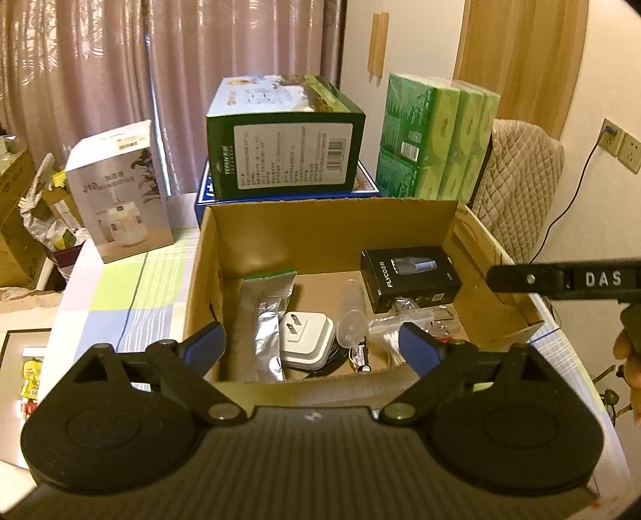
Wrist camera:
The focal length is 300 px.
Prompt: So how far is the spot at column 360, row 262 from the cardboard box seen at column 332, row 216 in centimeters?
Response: Roughly 9.8 centimetres.

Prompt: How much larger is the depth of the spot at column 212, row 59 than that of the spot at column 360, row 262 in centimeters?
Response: Roughly 61.7 centimetres.

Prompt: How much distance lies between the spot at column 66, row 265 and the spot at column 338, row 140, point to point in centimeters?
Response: Roughly 98.2 centimetres.

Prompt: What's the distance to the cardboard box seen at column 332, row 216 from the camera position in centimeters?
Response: Roughly 36.6 centimetres.

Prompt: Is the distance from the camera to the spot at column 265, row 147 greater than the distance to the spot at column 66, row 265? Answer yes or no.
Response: No.

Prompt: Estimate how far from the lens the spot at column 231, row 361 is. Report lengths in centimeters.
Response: Roughly 32.3 centimetres.

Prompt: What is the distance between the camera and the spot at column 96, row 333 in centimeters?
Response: Roughly 32.4 centimetres.

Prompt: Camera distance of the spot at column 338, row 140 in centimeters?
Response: Roughly 37.3 centimetres.

